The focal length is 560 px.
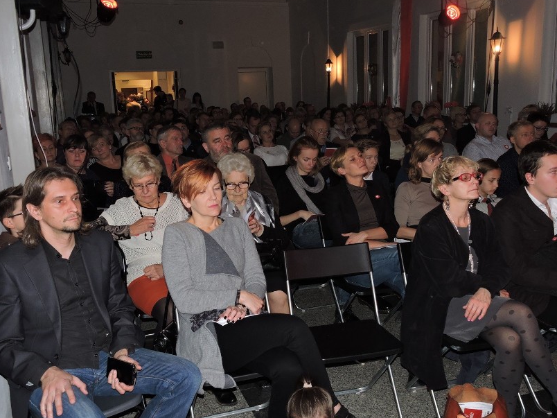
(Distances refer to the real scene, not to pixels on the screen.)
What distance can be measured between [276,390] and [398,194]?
6.72 feet

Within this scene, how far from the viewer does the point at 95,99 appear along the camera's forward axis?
16.9 metres

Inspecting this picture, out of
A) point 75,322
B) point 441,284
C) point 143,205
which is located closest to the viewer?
point 75,322

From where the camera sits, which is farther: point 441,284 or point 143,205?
point 143,205

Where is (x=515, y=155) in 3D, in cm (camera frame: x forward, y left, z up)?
(504, -214, 48)

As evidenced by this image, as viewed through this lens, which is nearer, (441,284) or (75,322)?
(75,322)

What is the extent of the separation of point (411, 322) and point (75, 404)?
5.53ft

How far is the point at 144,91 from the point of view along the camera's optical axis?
1883 centimetres

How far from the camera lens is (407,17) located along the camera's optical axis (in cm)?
1244

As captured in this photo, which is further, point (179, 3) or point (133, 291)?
point (179, 3)

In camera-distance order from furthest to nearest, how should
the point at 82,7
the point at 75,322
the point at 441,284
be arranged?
the point at 82,7, the point at 441,284, the point at 75,322

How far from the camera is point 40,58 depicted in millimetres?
8554

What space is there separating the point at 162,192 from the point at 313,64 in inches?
553

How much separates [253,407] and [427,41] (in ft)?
35.7

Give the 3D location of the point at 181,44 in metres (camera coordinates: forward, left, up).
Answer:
(17.56, 3.04, 5.16)

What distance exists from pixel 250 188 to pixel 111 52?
14.0 m

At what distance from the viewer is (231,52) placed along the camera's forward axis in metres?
18.1

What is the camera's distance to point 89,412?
213 centimetres

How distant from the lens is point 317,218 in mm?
4296

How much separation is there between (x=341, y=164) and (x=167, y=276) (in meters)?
1.81

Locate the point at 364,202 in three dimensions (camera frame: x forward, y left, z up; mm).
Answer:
(4049, -627, 45)

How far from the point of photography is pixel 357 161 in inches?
158

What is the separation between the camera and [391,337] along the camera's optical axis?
2.84 meters
